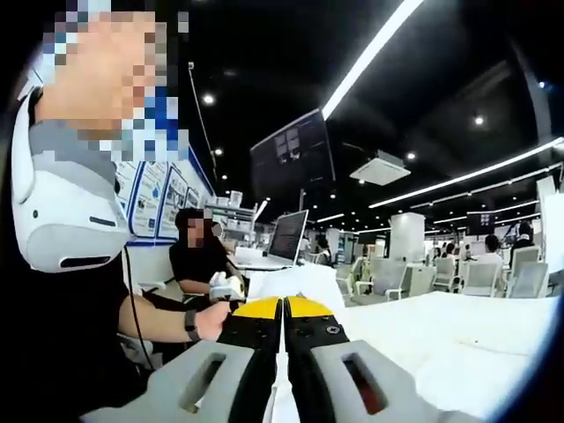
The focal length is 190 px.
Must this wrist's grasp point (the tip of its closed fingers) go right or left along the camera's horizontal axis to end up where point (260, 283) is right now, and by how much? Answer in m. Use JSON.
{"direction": "left", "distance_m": 0.064}

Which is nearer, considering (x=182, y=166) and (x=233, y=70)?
(x=233, y=70)

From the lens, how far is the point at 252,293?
39.4cm

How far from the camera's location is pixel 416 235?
5318 millimetres

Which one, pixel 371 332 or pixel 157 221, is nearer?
pixel 371 332

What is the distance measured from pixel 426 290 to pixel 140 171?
470.1 centimetres

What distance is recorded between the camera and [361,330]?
415 mm

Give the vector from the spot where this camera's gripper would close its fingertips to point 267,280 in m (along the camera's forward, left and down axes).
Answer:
(0.299, 0.047, 0.105)

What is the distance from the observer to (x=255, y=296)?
15.19 inches

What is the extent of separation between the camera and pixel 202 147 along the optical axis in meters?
3.591

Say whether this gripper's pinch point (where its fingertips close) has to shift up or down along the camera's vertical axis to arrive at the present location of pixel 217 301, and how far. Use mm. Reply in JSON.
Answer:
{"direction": "down", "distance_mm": 133}

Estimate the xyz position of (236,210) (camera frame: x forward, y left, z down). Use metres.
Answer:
(4.834, 1.218, -0.107)

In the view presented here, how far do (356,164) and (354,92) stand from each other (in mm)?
1756

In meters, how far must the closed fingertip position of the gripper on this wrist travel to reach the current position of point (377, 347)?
0.370

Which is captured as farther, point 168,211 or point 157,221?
point 168,211

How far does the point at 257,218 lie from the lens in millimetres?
4886

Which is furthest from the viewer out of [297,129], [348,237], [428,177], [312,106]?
[348,237]

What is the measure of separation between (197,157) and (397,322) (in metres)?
4.109

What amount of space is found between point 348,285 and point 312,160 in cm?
208.1

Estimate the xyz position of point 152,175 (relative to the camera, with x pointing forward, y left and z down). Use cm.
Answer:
(181.9, 157.1, -46.6)

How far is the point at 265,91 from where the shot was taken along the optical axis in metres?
2.256

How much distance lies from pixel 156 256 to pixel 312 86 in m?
3.187

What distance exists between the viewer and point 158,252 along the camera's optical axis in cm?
217.7

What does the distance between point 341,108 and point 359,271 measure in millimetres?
2383

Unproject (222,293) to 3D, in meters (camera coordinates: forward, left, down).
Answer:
(0.363, 0.130, 0.171)

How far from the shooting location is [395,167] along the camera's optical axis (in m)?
2.865

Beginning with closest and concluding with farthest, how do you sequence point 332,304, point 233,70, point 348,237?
point 332,304 → point 233,70 → point 348,237
